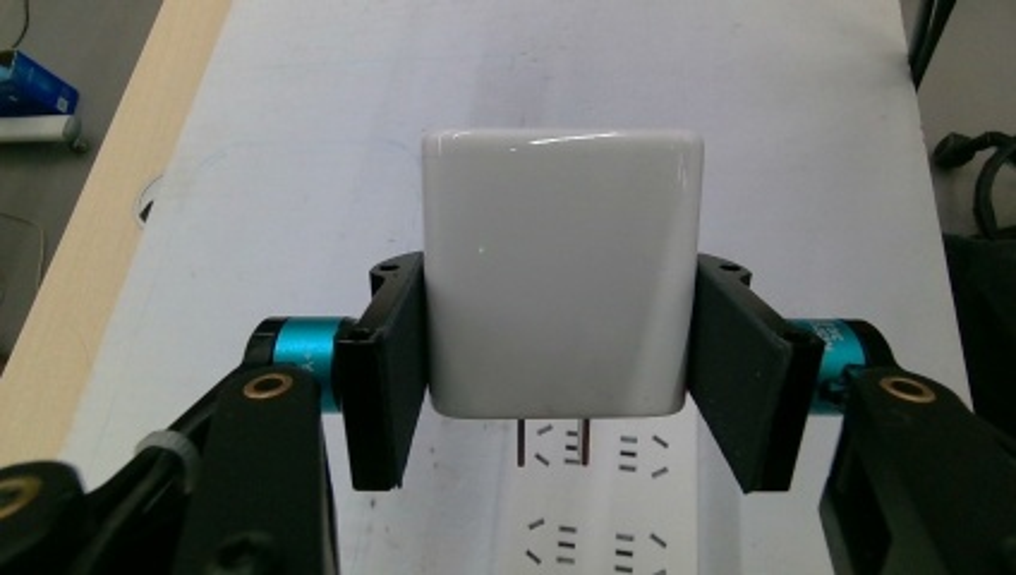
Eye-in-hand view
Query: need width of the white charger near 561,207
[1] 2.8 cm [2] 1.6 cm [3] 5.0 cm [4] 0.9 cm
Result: 3
